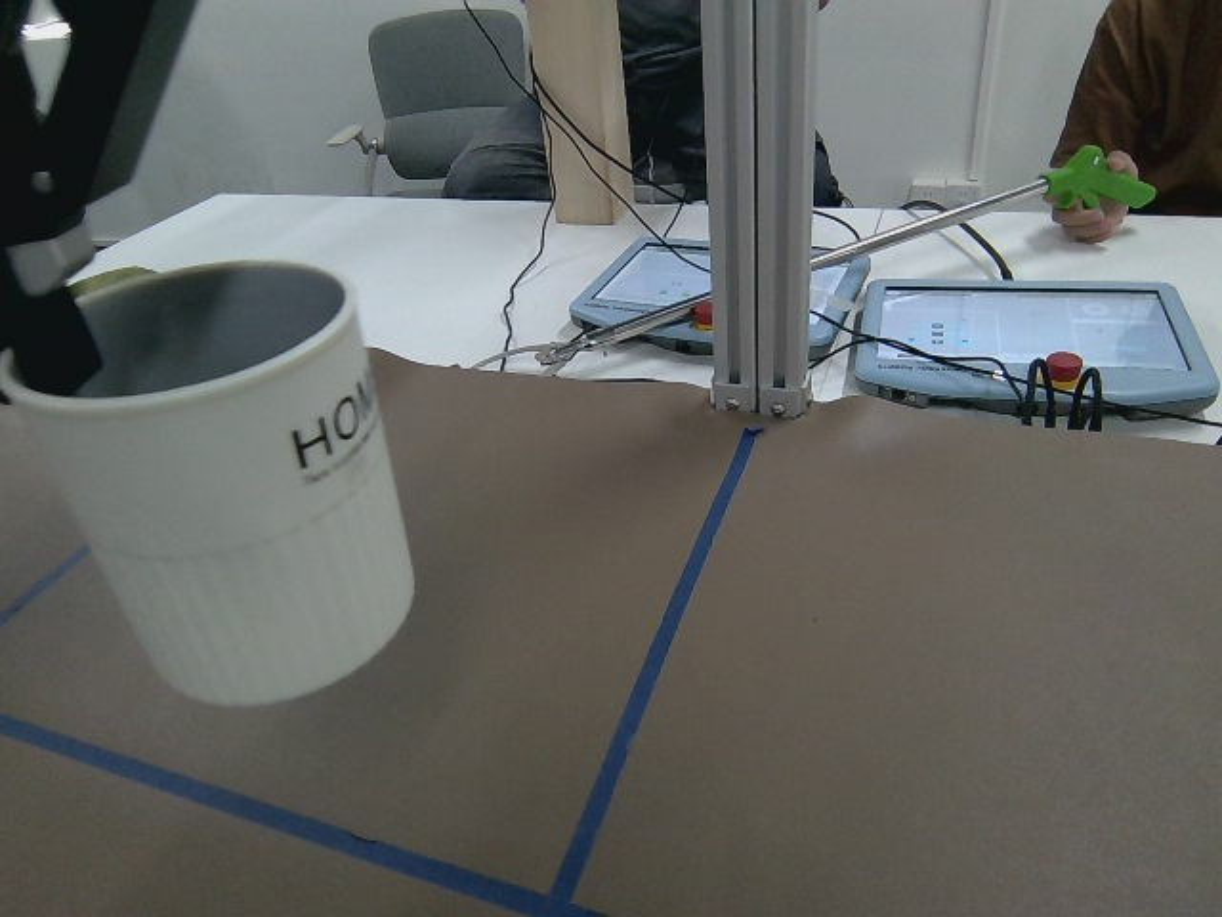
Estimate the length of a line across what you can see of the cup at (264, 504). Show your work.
Physical size ≈ 13.6 cm
Opposite edges: (141, 279), (354, 668)
Size in the image = √((354 − 141)² + (668 − 279)²) = 443 px
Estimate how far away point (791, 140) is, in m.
0.515
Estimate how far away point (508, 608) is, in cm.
49.9
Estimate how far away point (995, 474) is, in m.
0.554
